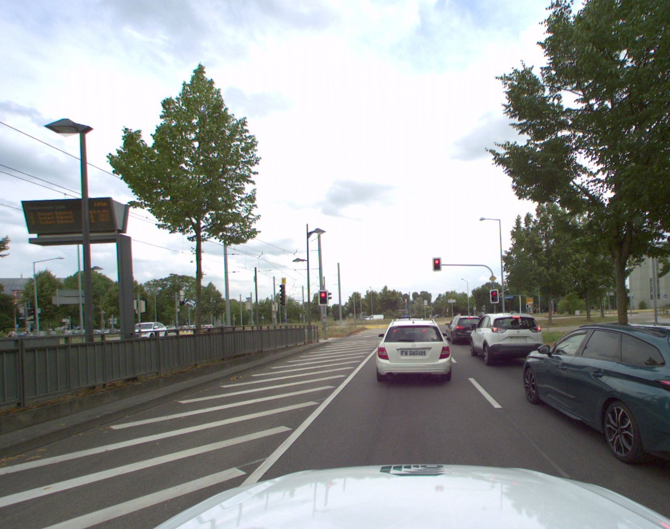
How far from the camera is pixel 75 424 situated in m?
5.79

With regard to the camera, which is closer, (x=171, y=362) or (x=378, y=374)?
(x=171, y=362)

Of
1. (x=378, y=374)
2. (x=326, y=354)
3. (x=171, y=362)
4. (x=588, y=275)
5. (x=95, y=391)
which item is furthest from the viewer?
(x=588, y=275)

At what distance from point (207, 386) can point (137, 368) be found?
4.96ft

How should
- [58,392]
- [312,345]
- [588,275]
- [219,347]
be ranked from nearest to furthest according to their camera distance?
[58,392]
[219,347]
[312,345]
[588,275]

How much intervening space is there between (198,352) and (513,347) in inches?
332

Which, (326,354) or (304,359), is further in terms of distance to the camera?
(326,354)

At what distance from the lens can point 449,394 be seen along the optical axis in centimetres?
691

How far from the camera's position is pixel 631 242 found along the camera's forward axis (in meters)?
9.98

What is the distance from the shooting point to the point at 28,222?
8.76 meters

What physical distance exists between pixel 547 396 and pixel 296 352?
11.5m

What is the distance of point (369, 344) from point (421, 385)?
12649 mm

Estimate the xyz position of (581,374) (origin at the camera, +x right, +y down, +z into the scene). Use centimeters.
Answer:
(309, 135, 428)

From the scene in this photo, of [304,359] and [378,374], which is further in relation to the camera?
[304,359]

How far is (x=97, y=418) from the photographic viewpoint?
6.13 metres

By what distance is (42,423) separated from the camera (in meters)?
5.90

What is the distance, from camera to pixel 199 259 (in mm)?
11684

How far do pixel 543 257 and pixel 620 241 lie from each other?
81.1 feet

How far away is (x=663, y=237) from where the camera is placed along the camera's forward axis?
368 inches

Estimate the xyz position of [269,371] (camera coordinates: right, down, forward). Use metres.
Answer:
(-1.80, 3.08, 11.43)

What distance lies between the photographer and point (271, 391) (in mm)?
8175

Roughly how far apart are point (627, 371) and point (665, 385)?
0.45m

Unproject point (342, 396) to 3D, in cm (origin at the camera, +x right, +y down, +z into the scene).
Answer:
(17, 253, 737)
